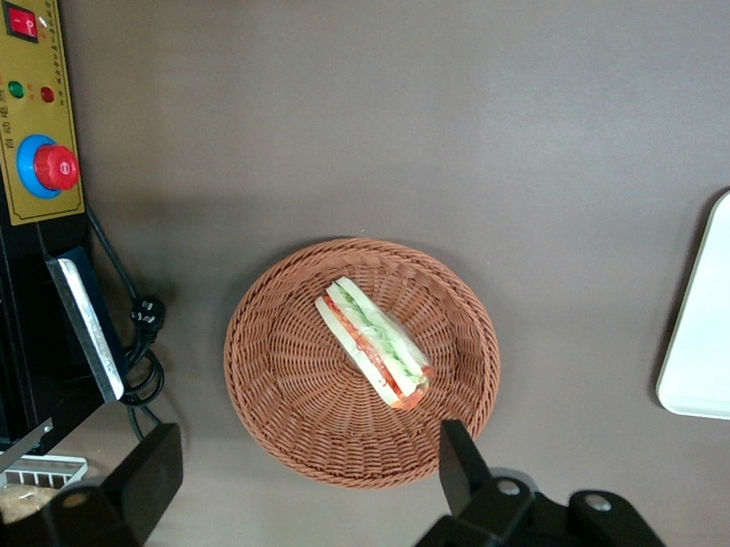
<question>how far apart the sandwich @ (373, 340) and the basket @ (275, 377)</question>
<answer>That's roughly 6.6 in.</answer>
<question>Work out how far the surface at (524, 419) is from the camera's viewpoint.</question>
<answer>Looks like 21.2 in.</answer>
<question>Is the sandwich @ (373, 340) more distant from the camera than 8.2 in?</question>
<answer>Yes</answer>
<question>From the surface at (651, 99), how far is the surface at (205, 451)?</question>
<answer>My estimate is 25.6 in.</answer>
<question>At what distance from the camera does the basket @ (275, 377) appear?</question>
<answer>The basket @ (275, 377) sits about 20.6 in away.</answer>
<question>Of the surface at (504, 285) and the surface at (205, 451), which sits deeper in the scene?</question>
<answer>The surface at (205, 451) is further away.</answer>
